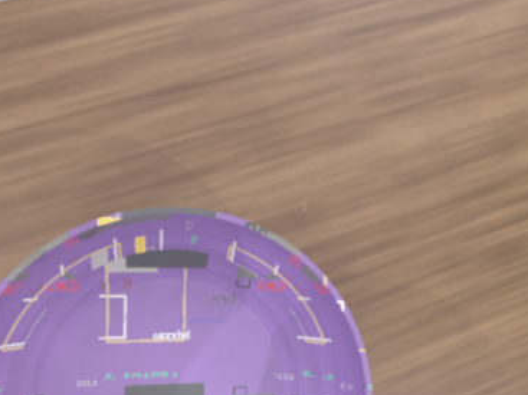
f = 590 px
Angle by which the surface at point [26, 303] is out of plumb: 33 deg
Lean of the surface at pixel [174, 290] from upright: 90 deg
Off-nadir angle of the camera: 12 deg
